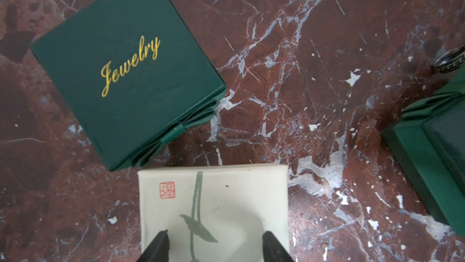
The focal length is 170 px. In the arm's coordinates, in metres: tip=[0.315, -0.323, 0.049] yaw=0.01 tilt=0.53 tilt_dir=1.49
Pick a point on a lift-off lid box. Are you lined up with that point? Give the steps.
Lift-off lid box: at (226, 198)
Where the gripper would land: (217, 239)
Offset right in the image ≈ 0.004 m
Offset up in the image ≈ 0.021 m
Image right, in the arm's axes = (cos(yaw), sin(yaw)) = (cos(0.01), sin(0.01)) = (1.000, 0.010)
Image up, in the arm's axes = (-sin(yaw), cos(yaw)) = (-0.010, 1.000)
Move = offset right × image right + offset up × image up = 0.004 × (1.000, 0.010) + 0.021 × (-0.010, 1.000) = (0.004, 0.021) m
New position = tip + move = (0.315, -0.323) + (0.004, 0.021) = (0.319, -0.302) m
Distance to move = √(0.004² + 0.021²) = 0.021 m
Lined up (within 0.02 m)? 0.021 ≥ 0.02, so no
